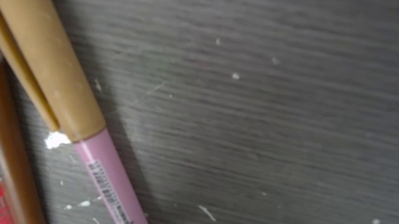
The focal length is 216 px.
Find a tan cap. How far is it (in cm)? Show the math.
Location: (31, 44)
Opposite edges: (2, 51), (60, 22)
Size in the image = √((60 - 2)² + (51 - 22)²) = 65 px
Physical size ≈ 1.8 cm
Distance from the camera = focal length · physical size / size in the image = 216 · 1.8 / 65 = 6.0 cm
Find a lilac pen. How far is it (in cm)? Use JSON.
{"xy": [118, 205], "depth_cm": 7.9}
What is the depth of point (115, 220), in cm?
8.2
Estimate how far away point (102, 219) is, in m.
0.094
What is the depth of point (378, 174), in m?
0.073
